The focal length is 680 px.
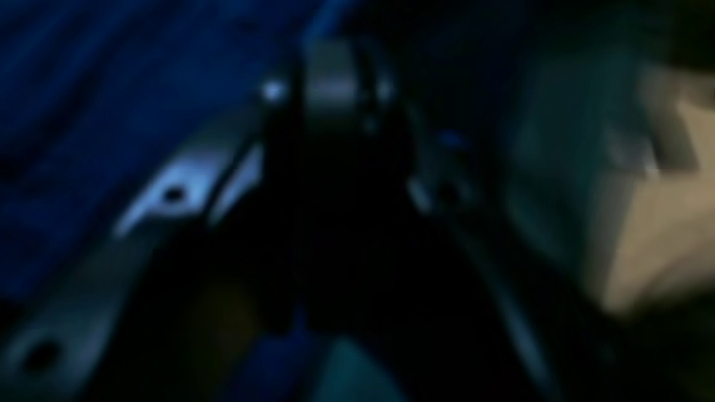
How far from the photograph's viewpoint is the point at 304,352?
0.305 m

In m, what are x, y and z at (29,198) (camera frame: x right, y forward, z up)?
(-0.157, 0.318, 0.001)

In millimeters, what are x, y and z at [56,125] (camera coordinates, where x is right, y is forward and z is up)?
(-148, 327, 37)

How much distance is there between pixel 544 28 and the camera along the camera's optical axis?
0.341m

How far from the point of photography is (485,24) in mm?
340

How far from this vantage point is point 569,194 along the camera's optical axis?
1.060ft

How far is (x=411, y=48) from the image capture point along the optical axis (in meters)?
0.335

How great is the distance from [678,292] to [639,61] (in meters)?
0.114

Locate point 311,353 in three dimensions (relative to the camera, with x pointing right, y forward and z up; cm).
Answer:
(-2.1, 30.5, -6.7)

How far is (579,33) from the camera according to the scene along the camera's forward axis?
1.120 feet

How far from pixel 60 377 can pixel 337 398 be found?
251 mm

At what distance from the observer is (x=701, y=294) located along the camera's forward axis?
0.329m

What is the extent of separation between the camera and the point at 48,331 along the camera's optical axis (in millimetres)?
65

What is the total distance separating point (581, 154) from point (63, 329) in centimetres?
29.7

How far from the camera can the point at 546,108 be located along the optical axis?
0.332m
